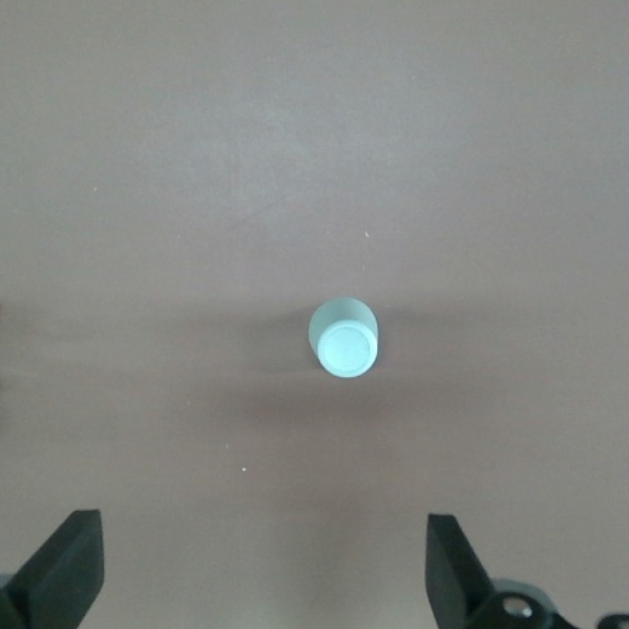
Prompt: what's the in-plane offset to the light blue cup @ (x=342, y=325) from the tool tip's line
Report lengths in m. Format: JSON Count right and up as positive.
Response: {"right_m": 0.047, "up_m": 0.021}

